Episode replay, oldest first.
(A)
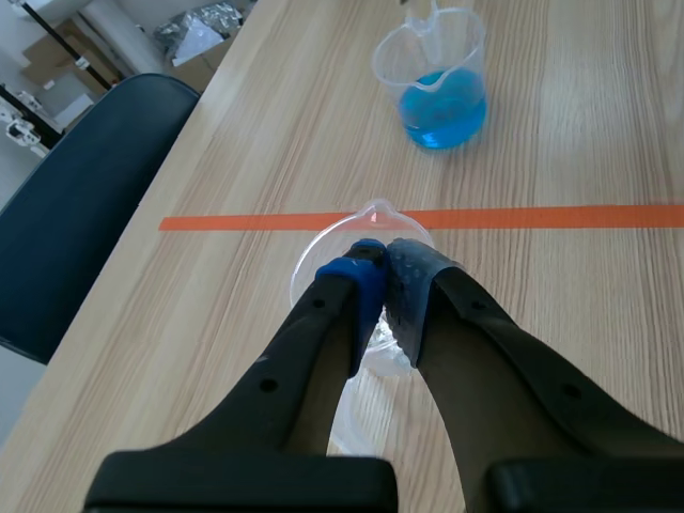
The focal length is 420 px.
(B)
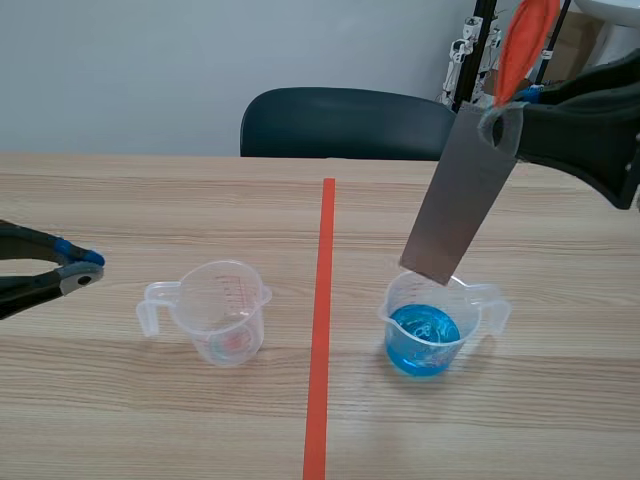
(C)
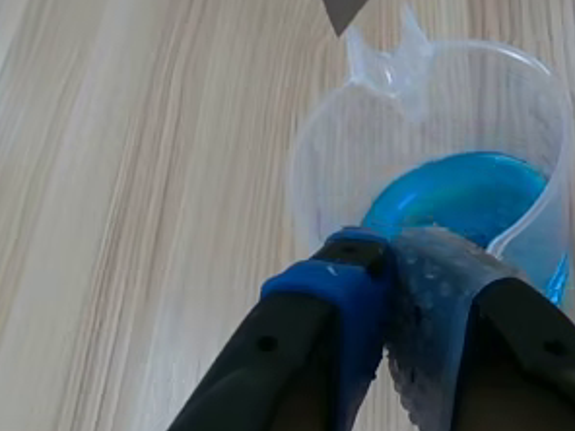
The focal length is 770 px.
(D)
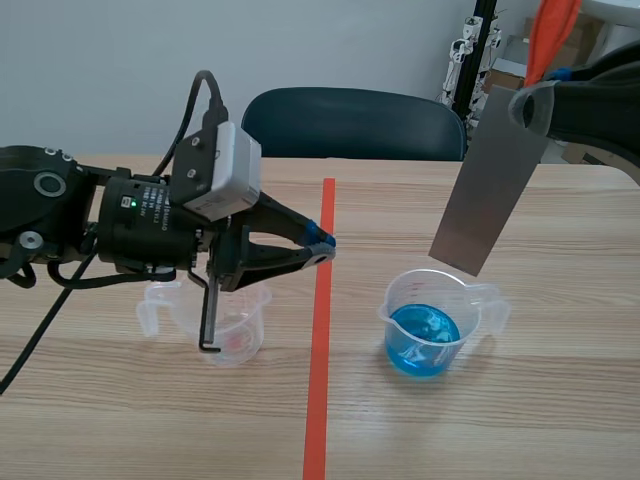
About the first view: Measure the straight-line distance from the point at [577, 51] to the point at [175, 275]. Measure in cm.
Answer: 45.2 cm
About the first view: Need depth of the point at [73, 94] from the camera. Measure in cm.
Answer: 201.0 cm
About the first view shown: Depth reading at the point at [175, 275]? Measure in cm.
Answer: 44.5 cm
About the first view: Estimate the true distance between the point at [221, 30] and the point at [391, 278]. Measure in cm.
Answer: 235.3 cm
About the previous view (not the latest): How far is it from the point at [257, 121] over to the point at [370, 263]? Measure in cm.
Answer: 31.7 cm
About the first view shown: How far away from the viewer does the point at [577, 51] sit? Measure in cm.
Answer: 38.7 cm
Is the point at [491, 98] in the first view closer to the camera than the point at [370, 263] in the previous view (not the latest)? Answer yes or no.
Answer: No
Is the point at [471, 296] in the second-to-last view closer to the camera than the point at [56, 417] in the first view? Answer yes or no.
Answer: Yes
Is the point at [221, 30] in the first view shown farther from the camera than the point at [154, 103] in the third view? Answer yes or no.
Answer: Yes
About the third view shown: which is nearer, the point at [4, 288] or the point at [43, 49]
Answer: The point at [4, 288]
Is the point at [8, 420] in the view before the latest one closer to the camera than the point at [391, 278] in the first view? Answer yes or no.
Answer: No
